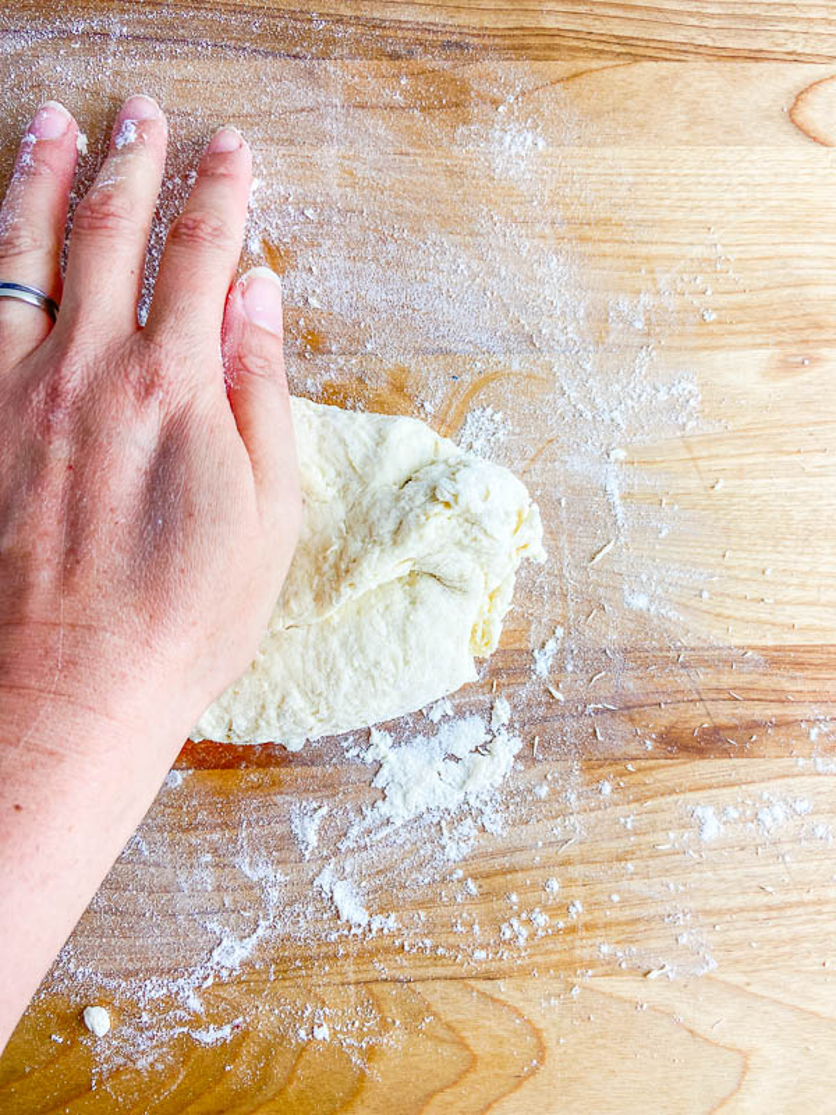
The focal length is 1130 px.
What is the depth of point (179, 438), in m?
0.33
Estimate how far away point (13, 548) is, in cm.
31.7
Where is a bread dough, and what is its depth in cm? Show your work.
Pixel: (379, 580)
Opposite edges: (284, 744), (460, 449)
Span in the image = sqrt((460 - 284)^2 + (744 - 449)^2) = 344 px
Actual span ≈ 11.3 cm
Depth = focal length * actual span / span in the image = 1130 * 11.3 / 344 = 37.1 cm
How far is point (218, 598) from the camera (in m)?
0.32
